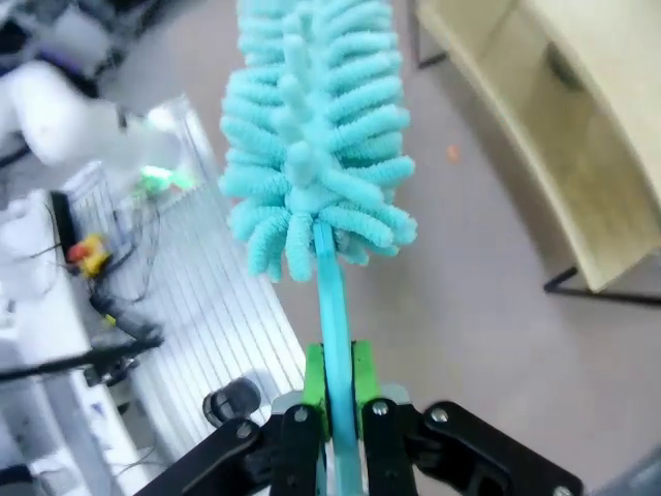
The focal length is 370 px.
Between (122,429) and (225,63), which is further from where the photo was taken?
(122,429)

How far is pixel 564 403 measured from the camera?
1.518 feet

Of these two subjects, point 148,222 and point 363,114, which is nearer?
point 363,114

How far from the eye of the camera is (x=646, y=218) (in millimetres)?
309

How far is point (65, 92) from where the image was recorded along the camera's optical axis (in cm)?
43.6

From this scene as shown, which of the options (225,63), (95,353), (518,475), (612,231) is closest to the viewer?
(518,475)

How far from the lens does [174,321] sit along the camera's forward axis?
77.0 centimetres

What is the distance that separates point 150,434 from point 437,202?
81.7 cm

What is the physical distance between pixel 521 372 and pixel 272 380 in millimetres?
466

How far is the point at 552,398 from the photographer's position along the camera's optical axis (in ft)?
1.536

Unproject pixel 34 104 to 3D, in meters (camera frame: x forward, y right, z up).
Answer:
(0.403, -0.451, 0.228)

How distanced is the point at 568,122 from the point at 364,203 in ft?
1.115

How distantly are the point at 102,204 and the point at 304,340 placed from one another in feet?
2.148

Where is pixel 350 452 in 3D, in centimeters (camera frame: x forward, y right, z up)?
(11.6, 0.7, -6.8)

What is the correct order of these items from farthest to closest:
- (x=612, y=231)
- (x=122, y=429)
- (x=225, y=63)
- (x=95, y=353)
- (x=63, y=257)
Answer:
(x=63, y=257) → (x=122, y=429) → (x=225, y=63) → (x=95, y=353) → (x=612, y=231)

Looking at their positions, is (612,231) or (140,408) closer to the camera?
(612,231)

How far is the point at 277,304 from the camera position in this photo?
2.353 feet

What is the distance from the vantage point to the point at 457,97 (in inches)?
20.29

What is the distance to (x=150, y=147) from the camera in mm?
686

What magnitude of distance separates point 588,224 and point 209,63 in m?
0.667

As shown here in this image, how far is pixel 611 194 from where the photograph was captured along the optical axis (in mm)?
320

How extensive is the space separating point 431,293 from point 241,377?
1.438 feet

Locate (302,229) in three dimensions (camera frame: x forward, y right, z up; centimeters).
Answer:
(13.9, -1.1, 0.9)
